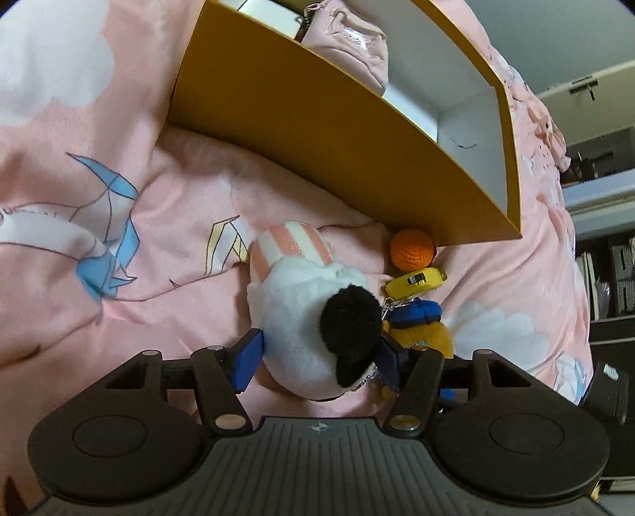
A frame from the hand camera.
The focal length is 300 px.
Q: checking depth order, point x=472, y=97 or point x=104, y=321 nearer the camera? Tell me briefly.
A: Point x=104, y=321, by the look of it.
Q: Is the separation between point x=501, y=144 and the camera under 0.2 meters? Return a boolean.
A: False
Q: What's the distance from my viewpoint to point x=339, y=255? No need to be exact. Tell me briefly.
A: It's roughly 0.24 meters from the lens.
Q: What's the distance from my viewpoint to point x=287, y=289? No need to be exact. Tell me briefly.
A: Depth: 0.14 meters.
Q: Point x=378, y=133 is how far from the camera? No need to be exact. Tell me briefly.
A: That's 0.16 meters.
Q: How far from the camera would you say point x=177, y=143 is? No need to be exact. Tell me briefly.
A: Roughly 0.17 meters.
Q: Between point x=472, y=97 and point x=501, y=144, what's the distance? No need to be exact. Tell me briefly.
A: Around 0.10 meters, point to point.
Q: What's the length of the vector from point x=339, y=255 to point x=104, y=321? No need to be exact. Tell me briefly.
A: approx 0.18 meters
